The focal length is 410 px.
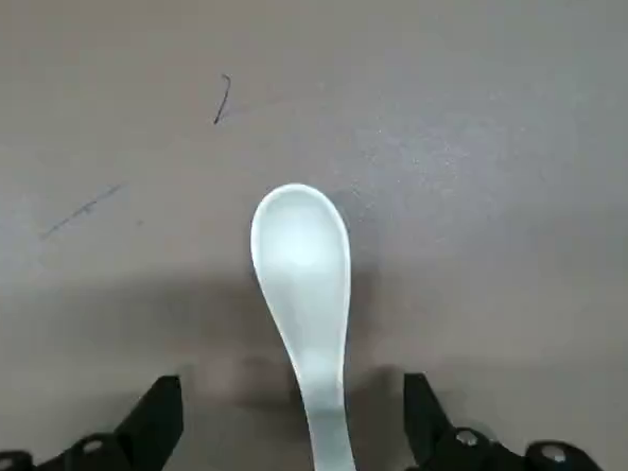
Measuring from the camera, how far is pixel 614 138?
15.9 cm

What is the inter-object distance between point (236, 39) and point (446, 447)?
0.162 meters

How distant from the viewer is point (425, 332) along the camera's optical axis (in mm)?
163

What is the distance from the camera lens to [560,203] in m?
0.160

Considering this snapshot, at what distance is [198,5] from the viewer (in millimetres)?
170

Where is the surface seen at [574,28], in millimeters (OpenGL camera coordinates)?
(103, 82, -160)

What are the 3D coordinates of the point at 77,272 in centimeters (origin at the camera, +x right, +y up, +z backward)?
(-9.9, -1.5, -17.2)

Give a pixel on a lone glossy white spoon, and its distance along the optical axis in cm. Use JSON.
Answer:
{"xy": [306, 289], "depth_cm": 15.9}

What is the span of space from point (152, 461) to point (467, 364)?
117 mm

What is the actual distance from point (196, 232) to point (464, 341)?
116 millimetres

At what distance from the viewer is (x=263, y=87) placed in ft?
0.551

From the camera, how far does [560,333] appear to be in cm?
16.0

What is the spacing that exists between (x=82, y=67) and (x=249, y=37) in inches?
2.83

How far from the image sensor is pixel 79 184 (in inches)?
6.79

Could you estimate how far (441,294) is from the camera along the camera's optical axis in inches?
6.41
